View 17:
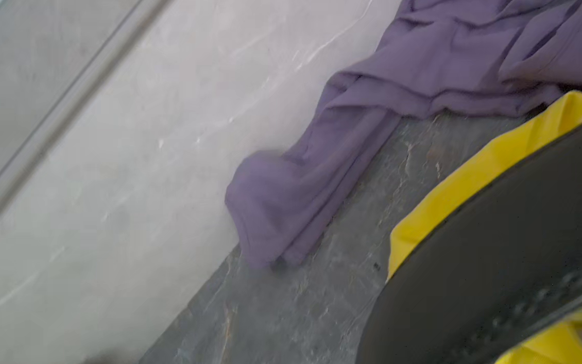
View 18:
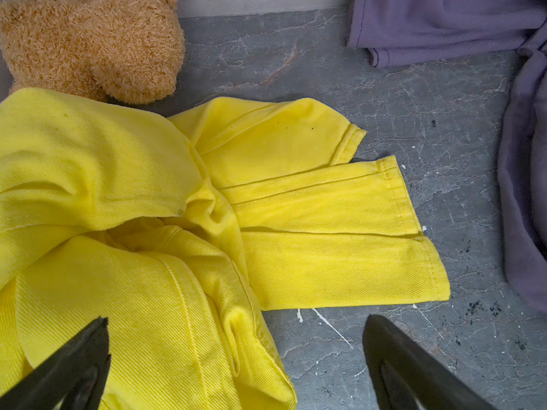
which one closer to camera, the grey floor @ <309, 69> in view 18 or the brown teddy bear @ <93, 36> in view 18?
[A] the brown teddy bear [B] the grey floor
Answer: [A]
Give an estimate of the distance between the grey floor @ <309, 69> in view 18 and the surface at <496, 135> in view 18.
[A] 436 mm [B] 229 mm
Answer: [B]
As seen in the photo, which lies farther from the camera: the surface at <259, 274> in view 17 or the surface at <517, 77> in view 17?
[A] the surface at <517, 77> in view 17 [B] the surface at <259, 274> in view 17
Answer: [B]
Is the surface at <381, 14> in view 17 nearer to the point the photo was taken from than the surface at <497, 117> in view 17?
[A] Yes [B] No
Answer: [B]
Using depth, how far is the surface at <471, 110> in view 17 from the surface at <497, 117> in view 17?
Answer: 25 mm.
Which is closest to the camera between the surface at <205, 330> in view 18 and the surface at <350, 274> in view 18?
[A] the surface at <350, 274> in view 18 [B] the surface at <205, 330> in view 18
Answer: [B]
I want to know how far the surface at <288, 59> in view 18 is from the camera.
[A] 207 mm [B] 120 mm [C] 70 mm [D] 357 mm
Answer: [D]
